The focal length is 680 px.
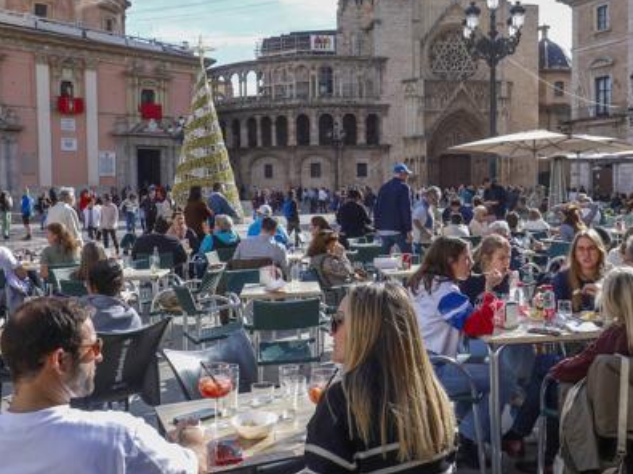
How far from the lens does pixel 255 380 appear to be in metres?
3.95

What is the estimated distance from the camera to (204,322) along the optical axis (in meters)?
9.28

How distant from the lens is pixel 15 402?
2055 millimetres

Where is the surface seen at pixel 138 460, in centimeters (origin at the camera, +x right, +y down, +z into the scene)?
(-52, 65, 207)

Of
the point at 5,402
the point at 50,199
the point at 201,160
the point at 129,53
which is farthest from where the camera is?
the point at 129,53

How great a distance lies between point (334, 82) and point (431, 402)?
41.8m

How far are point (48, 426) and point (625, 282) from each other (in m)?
2.36

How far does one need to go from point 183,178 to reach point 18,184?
1881 centimetres

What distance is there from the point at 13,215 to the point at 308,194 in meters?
15.8

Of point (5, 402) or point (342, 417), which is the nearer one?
point (342, 417)

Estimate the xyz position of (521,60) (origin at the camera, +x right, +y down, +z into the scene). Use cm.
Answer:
(1286, -1111, 4162)

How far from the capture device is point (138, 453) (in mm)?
2075

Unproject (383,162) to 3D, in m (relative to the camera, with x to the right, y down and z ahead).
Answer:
(4.19, -4.64, 42.06)

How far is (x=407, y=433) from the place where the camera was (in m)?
2.04

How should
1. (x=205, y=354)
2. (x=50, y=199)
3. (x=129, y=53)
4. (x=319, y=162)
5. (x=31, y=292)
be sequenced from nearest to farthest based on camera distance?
(x=205, y=354) < (x=31, y=292) < (x=50, y=199) < (x=129, y=53) < (x=319, y=162)

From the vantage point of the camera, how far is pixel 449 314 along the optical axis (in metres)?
4.16

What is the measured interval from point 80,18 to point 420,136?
2012cm

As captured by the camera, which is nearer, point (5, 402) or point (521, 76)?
point (5, 402)

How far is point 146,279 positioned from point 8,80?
2755cm

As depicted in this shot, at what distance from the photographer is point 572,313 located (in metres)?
4.90

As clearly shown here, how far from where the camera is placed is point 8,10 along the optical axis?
34.4 metres

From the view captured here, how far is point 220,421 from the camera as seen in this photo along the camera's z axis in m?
3.02

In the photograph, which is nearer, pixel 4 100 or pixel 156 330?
pixel 156 330
